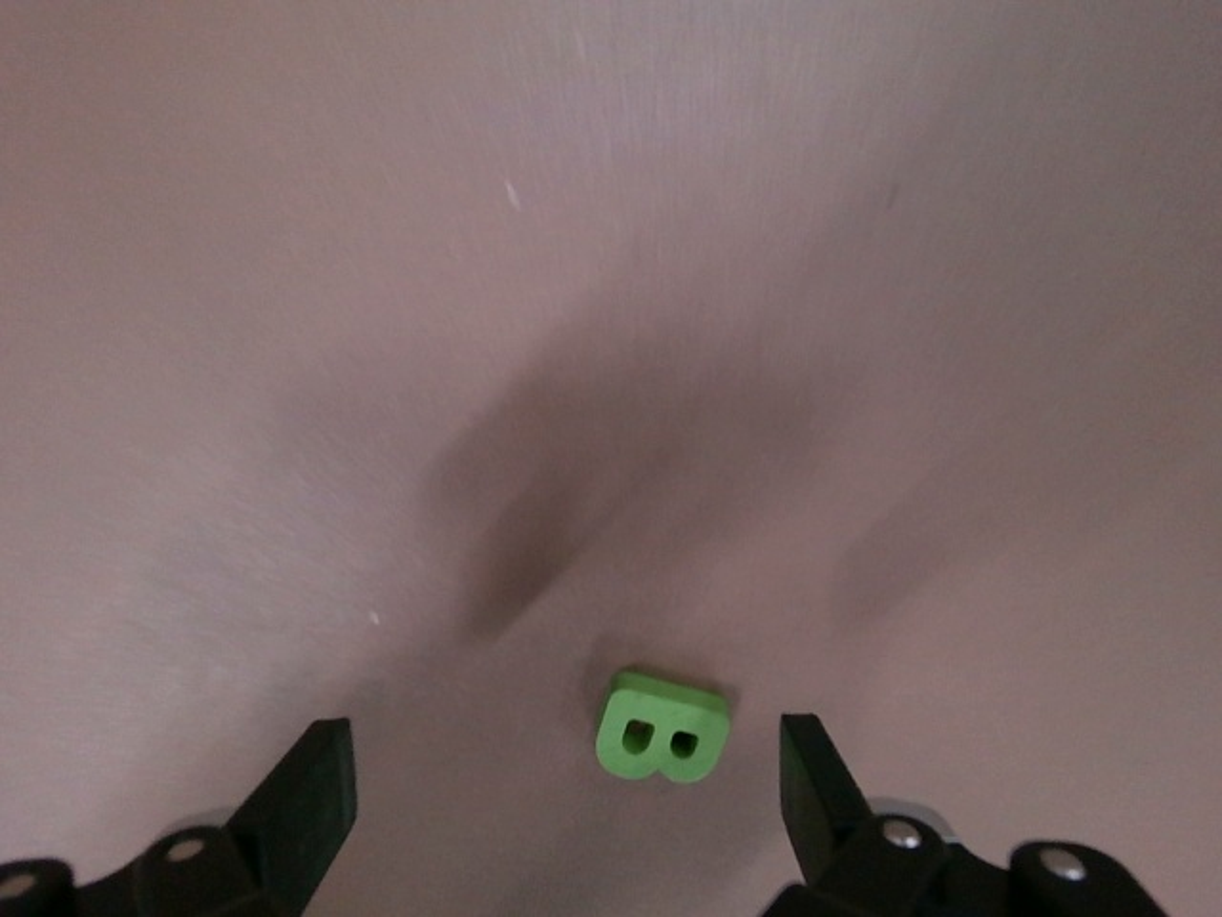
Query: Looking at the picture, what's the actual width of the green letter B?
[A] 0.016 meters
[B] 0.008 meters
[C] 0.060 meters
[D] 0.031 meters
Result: D
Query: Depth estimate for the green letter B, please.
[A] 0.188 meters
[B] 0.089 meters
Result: A
